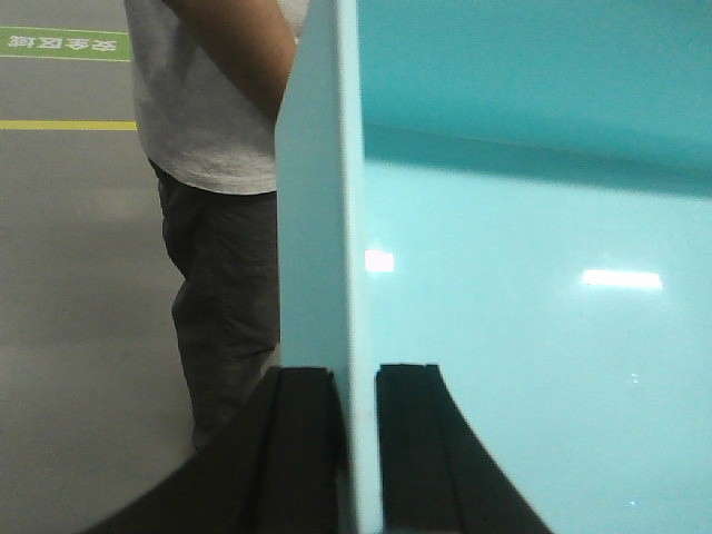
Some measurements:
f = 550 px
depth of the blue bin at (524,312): 9 in.
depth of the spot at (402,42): 8 in.
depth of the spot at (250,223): 29 in.
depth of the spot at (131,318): 58 in.
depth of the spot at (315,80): 6 in.
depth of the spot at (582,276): 10 in.
